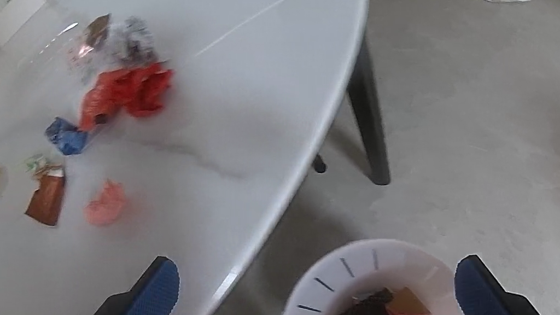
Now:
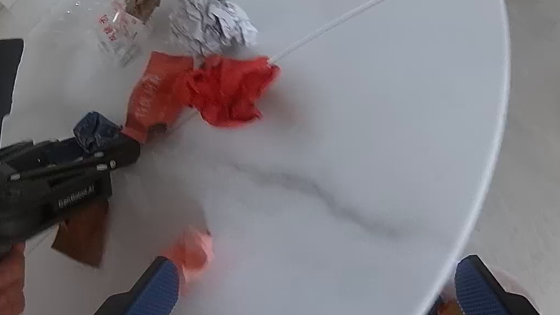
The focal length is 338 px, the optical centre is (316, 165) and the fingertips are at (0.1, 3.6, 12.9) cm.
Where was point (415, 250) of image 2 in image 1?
[254, 187]
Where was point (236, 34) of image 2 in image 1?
[150, 52]
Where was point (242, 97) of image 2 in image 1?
[148, 94]
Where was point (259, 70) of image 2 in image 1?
[157, 73]
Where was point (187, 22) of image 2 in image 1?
[117, 46]
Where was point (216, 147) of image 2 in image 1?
[136, 132]
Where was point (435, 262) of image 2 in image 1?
[268, 195]
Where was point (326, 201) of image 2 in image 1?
[197, 157]
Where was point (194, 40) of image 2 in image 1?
[122, 59]
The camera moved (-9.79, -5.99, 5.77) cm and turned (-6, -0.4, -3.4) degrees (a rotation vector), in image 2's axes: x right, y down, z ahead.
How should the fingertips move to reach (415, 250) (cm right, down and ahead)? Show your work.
Same point in image 1: (254, 187)
Lens distortion: small
Corrected for the turn = (254, 187) rotated by (6, 0.4, 3.4) degrees = (256, 148)
Disparity in x = 256 - 415 = -159 px
Pixels from centre = 256 - 316 = -60 px
Depth = (focal length * move right - pixels from centre * move ahead) / disparity = (338 * (-9.79) - (-60) * 5.77) / (-159) = (-3309.02 - (-346.2)) / (-159) = -2962.82 / (-159) = 18.6 cm
Right of the camera: about 5.7 cm
Down from the camera: about 4.9 cm
From the fingertips = (right, down, depth) - fingertips = (5.7, 4.9, 18.6) - (0.1, 3.6, 12.9) = (5.6, 1.3, 5.7) cm
Between the fingers? no
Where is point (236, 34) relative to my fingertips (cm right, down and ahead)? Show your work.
Same point in image 1: (150, 52)
Lens distortion: too large to triangulate
Estimated depth: about 22.6 cm
Right of the camera: about -5.8 cm
Down from the camera: about -9.5 cm
From the fingertips = (right, down, depth) - fingertips = (-5.8, -9.5, 22.6) - (0.1, 3.6, 12.9) = (-5.9, -13.1, 9.7) cm
Between the fingers? no
